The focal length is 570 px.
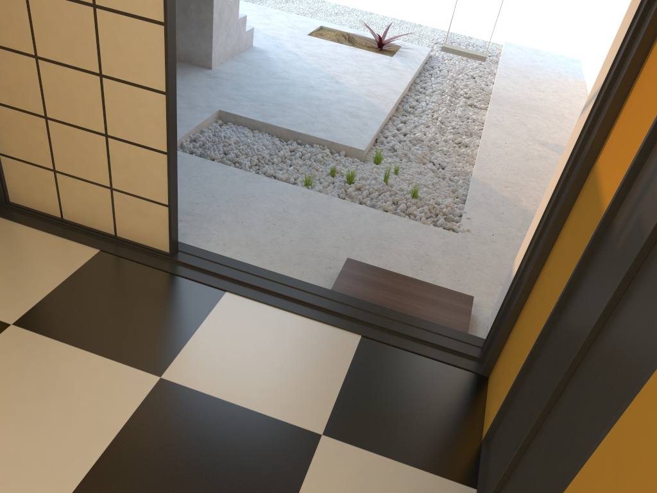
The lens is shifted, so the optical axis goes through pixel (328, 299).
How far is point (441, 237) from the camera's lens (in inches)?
141

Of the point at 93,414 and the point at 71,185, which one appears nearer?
the point at 93,414

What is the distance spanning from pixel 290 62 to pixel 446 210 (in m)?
2.71

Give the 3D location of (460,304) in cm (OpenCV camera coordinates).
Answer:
(68, 2, 291)

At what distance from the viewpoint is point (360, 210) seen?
3.69m

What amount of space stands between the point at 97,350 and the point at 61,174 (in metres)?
0.96

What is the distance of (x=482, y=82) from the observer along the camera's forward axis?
6.40m

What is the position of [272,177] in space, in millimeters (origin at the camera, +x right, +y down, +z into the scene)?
(-383, -836, 3863)

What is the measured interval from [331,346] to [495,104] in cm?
432

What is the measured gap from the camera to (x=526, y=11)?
13904mm

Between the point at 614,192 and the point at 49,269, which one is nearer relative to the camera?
the point at 614,192

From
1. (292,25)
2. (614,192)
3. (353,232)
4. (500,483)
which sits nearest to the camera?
(614,192)

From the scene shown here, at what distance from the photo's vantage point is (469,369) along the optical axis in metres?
2.49

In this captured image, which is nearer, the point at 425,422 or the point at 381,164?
the point at 425,422

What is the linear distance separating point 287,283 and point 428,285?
0.76 meters

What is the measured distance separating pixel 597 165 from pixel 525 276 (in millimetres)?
529

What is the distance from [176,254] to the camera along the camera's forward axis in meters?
2.77

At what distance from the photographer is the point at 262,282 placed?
271 cm

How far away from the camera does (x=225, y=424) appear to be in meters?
2.07

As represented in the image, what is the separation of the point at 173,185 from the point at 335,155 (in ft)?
6.45

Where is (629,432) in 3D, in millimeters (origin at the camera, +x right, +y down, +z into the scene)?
(528, 232, 995)

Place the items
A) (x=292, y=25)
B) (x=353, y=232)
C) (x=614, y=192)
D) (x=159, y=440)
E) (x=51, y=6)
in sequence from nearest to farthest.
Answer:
(x=614, y=192), (x=159, y=440), (x=51, y=6), (x=353, y=232), (x=292, y=25)

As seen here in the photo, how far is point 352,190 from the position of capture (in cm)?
384
